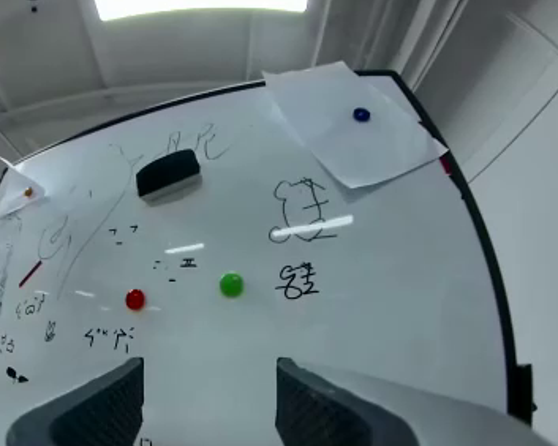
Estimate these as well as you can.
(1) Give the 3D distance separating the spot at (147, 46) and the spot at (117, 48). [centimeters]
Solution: Approximately 28.6 cm
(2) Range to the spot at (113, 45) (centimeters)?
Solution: Approximately 151.9 cm
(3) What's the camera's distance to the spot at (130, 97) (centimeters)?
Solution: Approximately 195.3 cm
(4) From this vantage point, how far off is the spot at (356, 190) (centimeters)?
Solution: Approximately 35.4 cm
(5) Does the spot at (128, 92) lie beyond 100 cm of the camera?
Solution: Yes
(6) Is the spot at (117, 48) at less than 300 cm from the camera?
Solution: Yes
